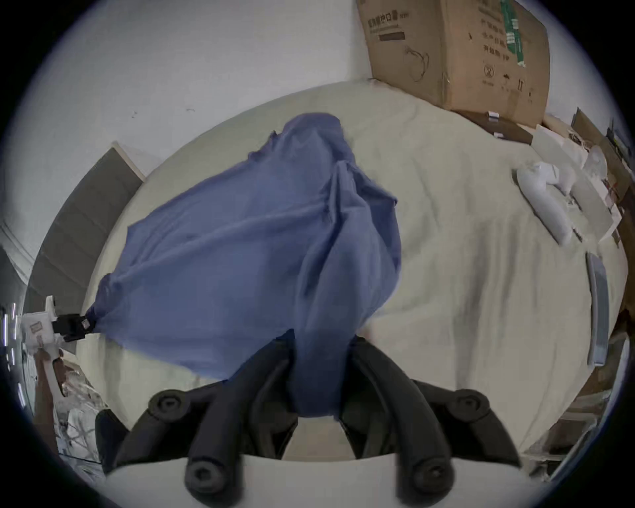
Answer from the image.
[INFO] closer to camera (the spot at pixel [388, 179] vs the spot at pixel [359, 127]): spot at pixel [388, 179]
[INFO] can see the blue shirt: yes
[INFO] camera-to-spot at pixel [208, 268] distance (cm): 18.9
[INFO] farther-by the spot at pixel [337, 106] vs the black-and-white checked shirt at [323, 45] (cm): black-and-white checked shirt not found
